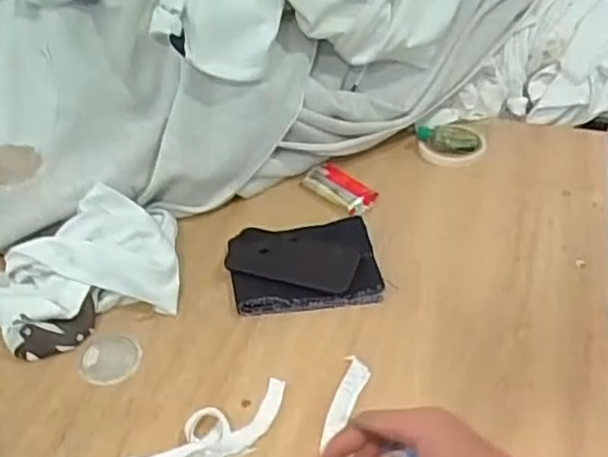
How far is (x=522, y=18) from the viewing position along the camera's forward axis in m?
1.054

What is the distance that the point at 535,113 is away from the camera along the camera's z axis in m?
1.049

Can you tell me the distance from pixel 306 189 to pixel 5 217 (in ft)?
1.296

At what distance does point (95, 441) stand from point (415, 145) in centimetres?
61.2

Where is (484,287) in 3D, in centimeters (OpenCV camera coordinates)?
(21.1, 7.0, 79.6)

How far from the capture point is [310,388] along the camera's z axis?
67.1 cm

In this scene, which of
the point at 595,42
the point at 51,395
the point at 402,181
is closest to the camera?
the point at 51,395

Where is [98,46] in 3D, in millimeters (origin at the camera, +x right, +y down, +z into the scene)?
(-268, -236, 872)

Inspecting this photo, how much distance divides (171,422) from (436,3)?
736 mm

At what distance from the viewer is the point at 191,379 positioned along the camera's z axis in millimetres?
687

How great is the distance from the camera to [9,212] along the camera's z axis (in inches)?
32.01

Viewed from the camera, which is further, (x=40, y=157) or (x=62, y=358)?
(x=40, y=157)

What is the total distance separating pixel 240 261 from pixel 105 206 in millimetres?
182

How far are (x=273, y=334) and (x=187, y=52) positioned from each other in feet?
1.222

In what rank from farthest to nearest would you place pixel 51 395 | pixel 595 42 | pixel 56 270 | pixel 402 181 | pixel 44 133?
pixel 595 42 → pixel 402 181 → pixel 44 133 → pixel 56 270 → pixel 51 395

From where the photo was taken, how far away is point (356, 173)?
935mm

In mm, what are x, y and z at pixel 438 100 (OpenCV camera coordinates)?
(198, -188, 1015)

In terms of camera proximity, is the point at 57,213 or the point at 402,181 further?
the point at 402,181

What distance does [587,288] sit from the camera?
787 mm

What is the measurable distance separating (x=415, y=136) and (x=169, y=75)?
0.373 metres

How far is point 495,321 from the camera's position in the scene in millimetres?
753

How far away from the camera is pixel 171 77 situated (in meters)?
0.851

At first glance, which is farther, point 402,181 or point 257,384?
point 402,181
